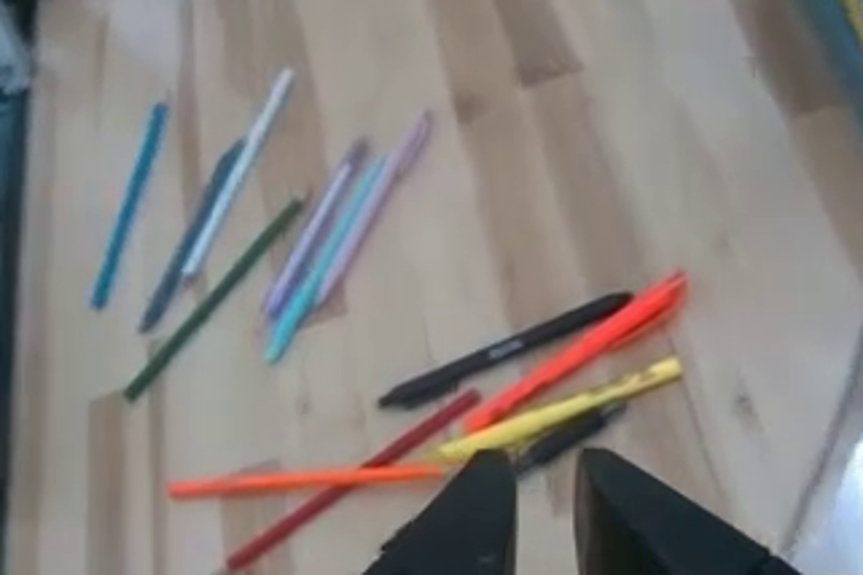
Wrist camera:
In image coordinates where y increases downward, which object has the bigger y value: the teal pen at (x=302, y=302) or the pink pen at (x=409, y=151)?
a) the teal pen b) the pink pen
a
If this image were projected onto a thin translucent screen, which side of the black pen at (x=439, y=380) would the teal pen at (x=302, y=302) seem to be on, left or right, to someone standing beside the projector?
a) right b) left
b
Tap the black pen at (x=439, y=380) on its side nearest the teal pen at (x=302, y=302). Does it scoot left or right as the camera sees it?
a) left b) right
b
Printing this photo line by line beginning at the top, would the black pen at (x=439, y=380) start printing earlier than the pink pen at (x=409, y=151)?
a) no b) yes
a
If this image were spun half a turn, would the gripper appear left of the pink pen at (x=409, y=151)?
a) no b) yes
b
